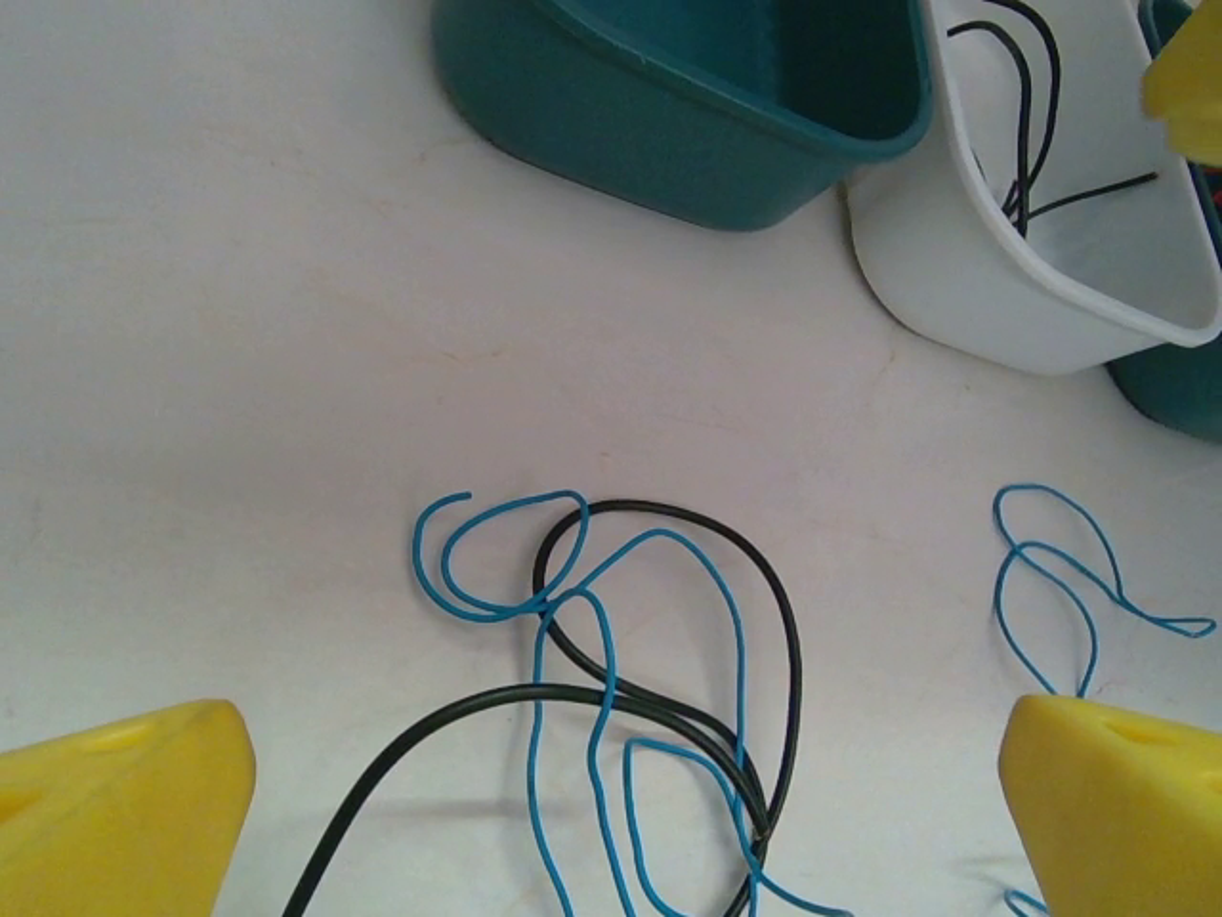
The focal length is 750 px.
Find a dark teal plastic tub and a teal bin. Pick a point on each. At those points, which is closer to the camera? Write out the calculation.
Dark teal plastic tub: at (715, 113), depth ≈ 20.3 cm
Teal bin: at (1173, 383), depth ≈ 34.6 cm
Comparison: 20.3 < 34.6
Answer: dark teal plastic tub
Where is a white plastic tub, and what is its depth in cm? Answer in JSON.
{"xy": [1110, 277], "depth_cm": 34.7}
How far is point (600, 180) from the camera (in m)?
0.239
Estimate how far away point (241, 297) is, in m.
0.184
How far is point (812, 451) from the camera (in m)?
0.258
